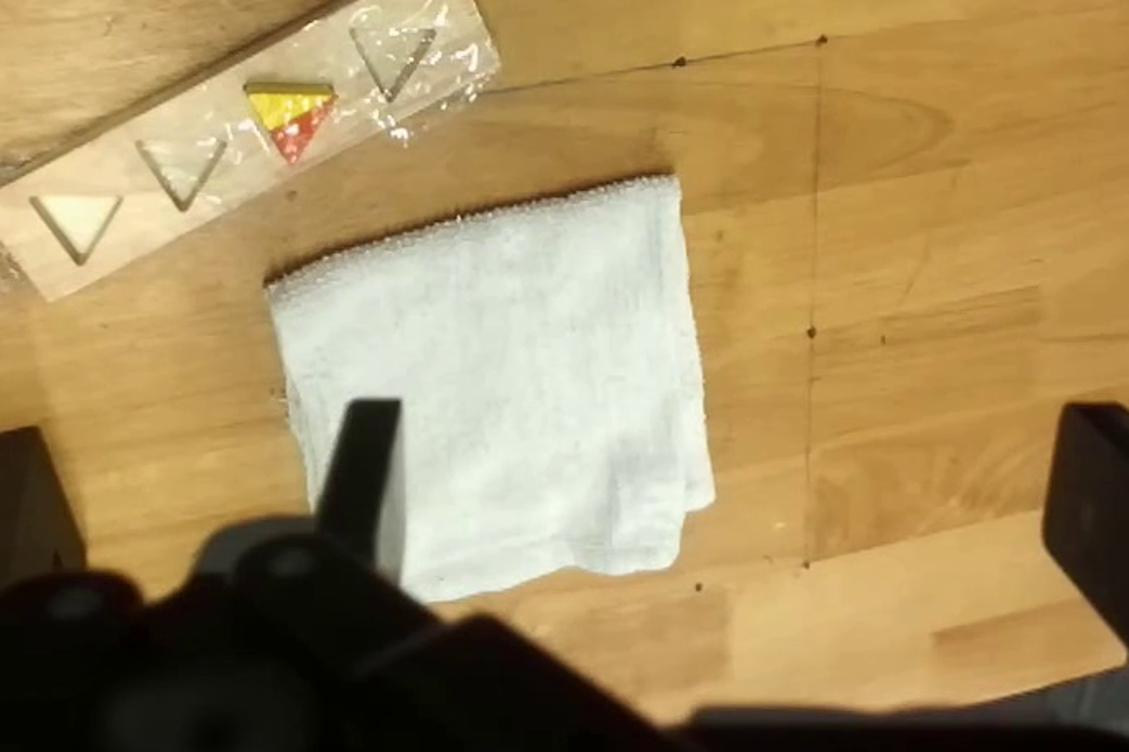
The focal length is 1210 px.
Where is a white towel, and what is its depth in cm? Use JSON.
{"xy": [509, 316], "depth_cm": 56.3}
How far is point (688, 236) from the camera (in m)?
0.581
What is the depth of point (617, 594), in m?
0.670
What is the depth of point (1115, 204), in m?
0.630
